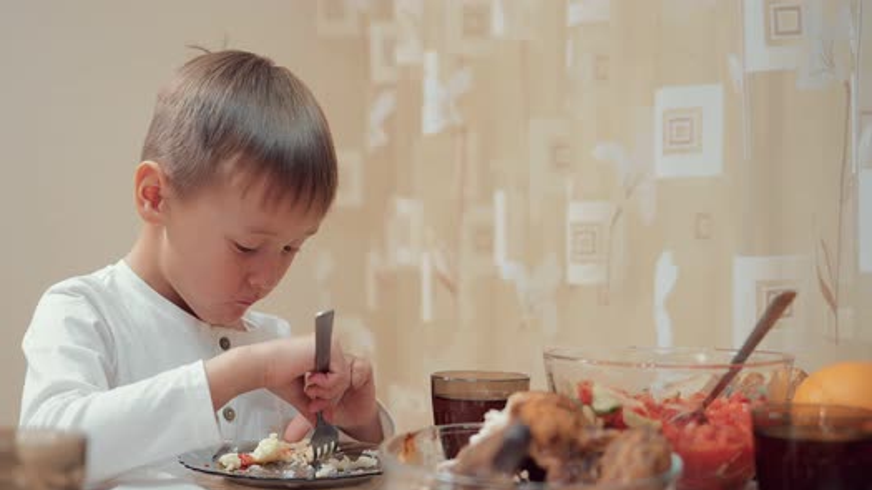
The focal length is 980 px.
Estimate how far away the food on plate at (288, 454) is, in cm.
101.3
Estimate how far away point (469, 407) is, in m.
0.985
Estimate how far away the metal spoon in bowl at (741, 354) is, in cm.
87.5
